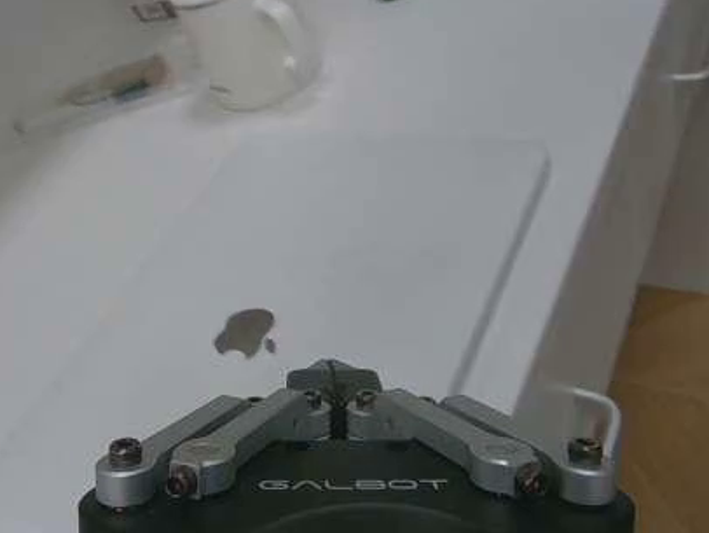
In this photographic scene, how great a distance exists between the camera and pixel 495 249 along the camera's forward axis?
37.3 cm

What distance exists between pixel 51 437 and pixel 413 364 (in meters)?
0.212

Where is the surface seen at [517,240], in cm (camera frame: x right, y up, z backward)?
(8.7, 1.4, -37.6)

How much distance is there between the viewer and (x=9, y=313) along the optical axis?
0.498 m

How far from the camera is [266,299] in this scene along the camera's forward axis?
1.297 ft

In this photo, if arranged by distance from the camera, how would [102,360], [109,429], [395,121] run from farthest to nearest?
[395,121]
[102,360]
[109,429]

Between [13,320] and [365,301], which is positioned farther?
[13,320]

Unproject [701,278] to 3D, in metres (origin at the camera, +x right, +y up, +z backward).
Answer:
(0.562, -0.018, -1.168)

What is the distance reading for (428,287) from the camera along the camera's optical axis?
36.4 centimetres

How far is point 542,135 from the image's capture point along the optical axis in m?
0.431

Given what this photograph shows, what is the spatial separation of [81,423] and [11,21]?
54.7 cm

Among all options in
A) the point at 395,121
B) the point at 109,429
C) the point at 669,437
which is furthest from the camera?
the point at 669,437

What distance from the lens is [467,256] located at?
14.72 inches

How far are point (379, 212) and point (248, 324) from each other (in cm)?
10.5

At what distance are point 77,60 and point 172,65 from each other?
200 mm

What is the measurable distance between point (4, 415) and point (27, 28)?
51.1 cm

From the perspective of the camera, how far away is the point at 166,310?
422 mm

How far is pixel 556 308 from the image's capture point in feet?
1.152

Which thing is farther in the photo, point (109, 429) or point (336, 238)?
point (336, 238)

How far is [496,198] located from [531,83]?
119 millimetres

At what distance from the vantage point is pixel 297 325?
0.372 m

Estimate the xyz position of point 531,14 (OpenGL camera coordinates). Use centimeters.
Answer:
(13.7, 19.5, -53.3)

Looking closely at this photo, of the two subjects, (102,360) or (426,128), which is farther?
(426,128)
